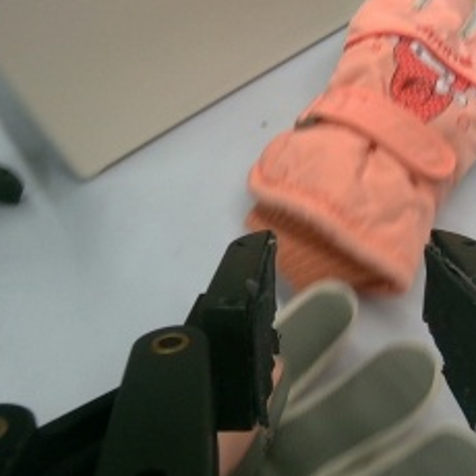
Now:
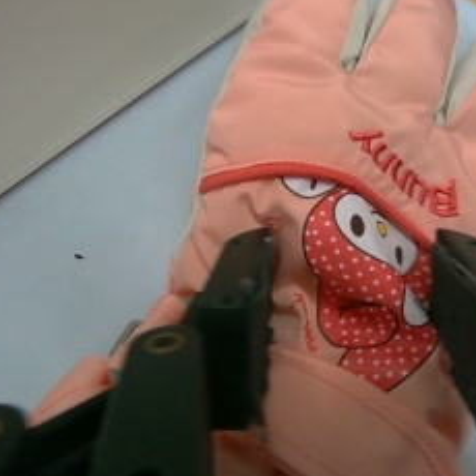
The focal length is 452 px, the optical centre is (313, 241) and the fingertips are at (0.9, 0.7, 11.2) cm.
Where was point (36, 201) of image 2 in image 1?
[234, 104]
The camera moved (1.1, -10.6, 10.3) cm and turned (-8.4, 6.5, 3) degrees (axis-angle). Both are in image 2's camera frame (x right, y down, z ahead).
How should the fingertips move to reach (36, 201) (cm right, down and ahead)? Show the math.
Same point in image 1: (234, 104)
Lens distortion: small
With the camera's turn undone = (234, 104) rotated by (8.4, -6.5, -3) degrees = (164, 29)
Parallax in y = 29 - 201 = -172 px
Pixels from centre = 29 - 241 = -212 px
Depth = (focal length * move down - pixels from centre * move ahead) / parallax = (452 * (-10.6) - (-212) * 10.3) / (-172) = (-4791.2 - (-2183.6)) / (-172) = -2607.6 / (-172) = 15.2 cm
Right of the camera = (x - centre x) * depth / focal length = (36 - 313) * 15.2 / 452 = -9.3 cm
Down from the camera = (y - centre y) * depth / focal length = (201 - 241) * 15.2 / 452 = -1.3 cm
Offset = (right, down, depth) - fingertips = (-9.3, -1.3, 15.2) - (0.9, 0.7, 11.2) = (-10.2, -2.0, 4.0) cm
Would closing now pinch that exact spot? no
